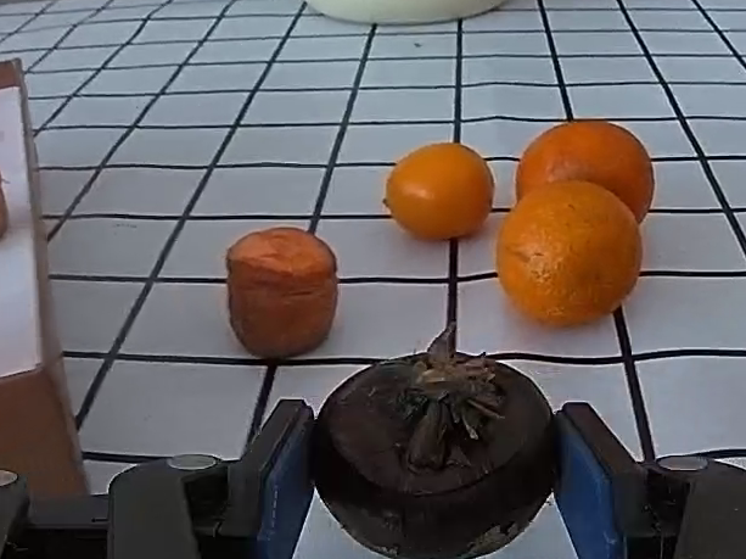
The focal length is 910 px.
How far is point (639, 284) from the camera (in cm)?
26.4
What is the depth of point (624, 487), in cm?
10.4
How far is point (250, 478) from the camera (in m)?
0.108
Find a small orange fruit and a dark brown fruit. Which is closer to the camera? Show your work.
Small orange fruit: at (568, 239), depth: about 23.0 cm
Dark brown fruit: at (433, 454), depth: about 13.0 cm
Compare the depths: 13.0 < 23.0
Answer: dark brown fruit
